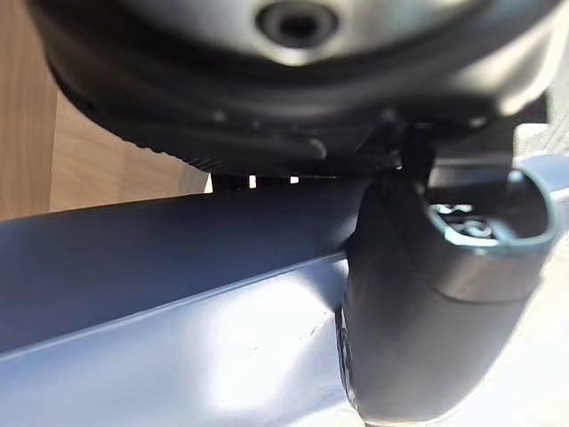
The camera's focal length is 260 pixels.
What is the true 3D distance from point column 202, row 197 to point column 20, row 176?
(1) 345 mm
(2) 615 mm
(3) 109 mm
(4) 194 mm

(2) 615 mm

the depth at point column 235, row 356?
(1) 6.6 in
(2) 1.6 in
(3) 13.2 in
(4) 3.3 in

(4) 3.3 in

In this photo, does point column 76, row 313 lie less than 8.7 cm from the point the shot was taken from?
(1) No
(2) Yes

(2) Yes

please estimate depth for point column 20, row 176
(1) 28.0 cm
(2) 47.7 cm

(2) 47.7 cm

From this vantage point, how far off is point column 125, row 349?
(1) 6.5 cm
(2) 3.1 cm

(1) 6.5 cm

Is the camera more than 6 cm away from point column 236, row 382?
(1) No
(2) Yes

(2) Yes

